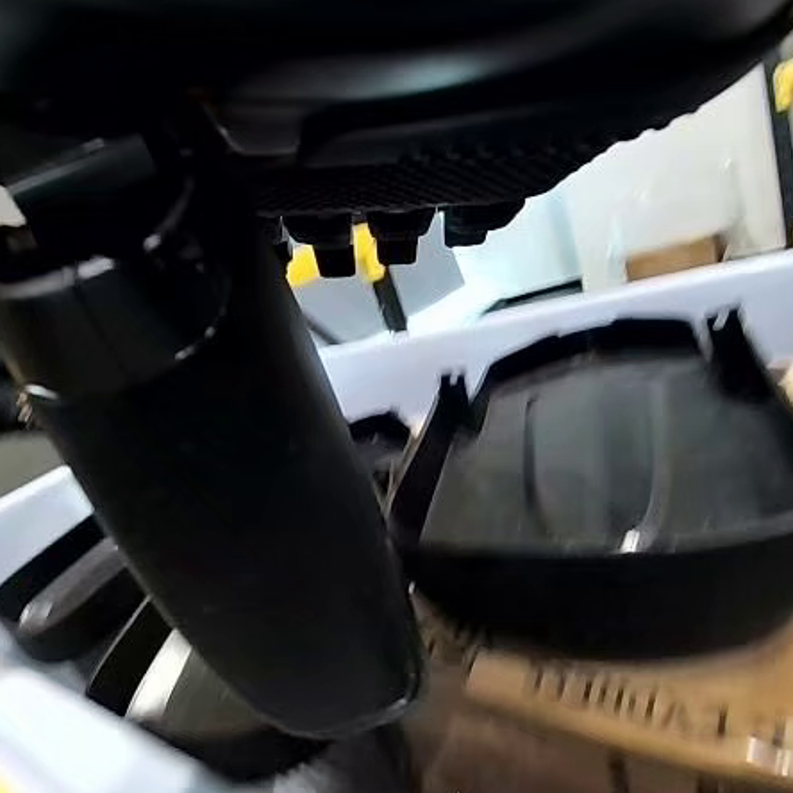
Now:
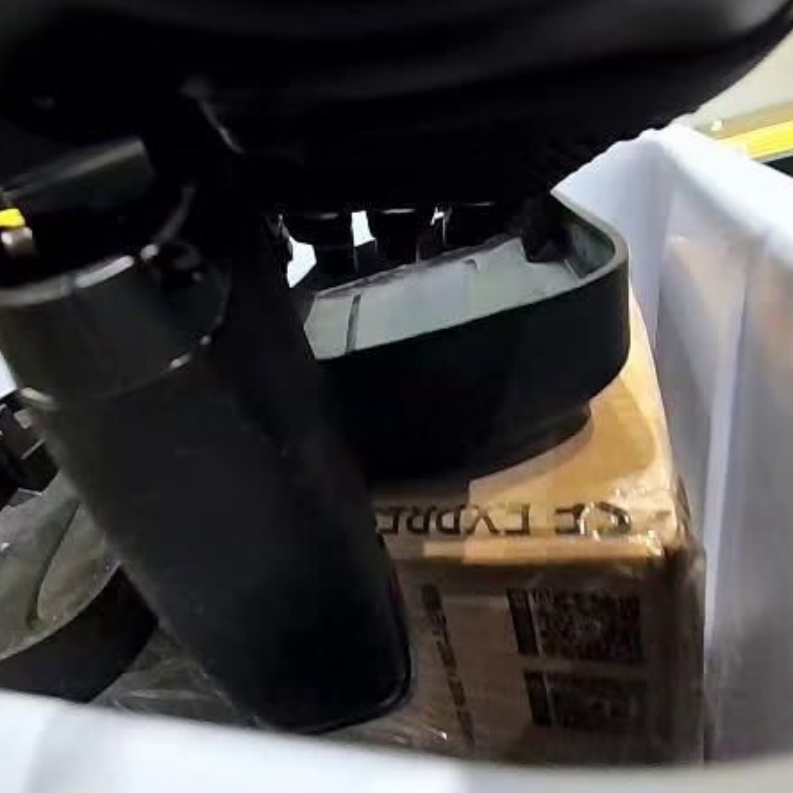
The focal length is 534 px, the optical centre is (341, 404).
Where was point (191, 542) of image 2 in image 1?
on the gripper
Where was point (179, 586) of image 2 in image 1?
on the gripper
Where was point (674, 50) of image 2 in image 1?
on the gripper
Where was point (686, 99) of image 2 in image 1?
on the gripper
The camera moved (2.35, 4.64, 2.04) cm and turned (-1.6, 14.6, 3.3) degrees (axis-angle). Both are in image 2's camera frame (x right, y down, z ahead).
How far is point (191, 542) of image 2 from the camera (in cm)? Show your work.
Same point in image 1: it moves with the camera, so can't triangulate
Estimated depth ≈ 6.7 cm
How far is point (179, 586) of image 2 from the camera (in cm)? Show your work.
Same point in image 1: it moves with the camera, so can't triangulate
Estimated depth ≈ 7.1 cm
